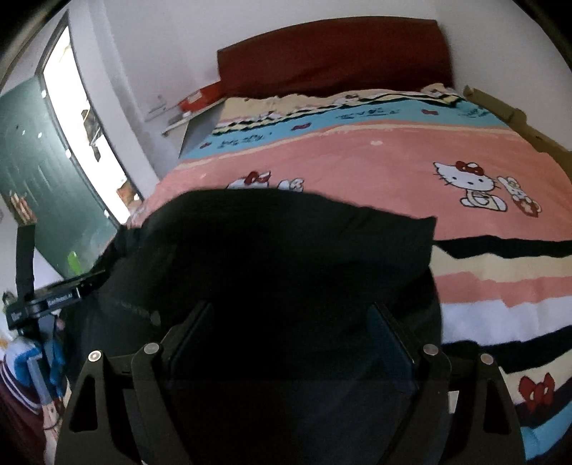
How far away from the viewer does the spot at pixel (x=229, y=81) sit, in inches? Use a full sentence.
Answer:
From where the picture was taken, the spot at pixel (x=229, y=81) is about 43.7 in away.
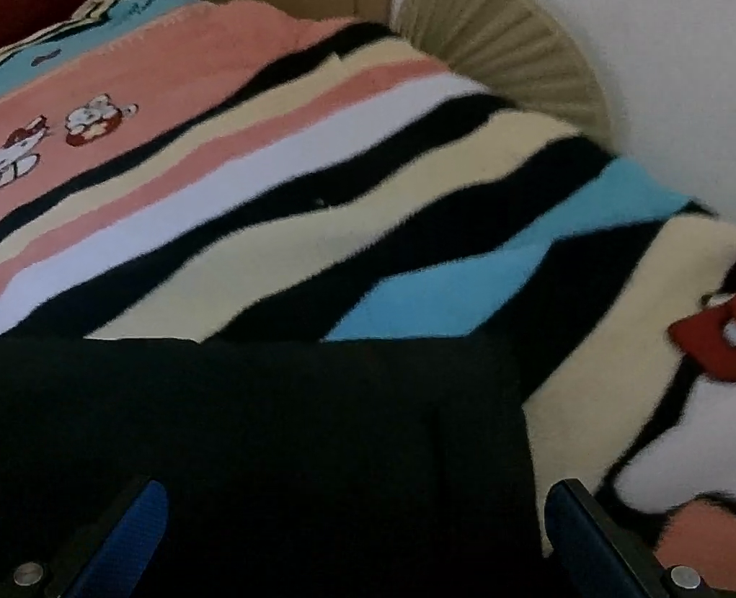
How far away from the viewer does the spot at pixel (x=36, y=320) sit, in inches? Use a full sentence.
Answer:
From where the picture was taken, the spot at pixel (x=36, y=320) is about 7.8 in away.
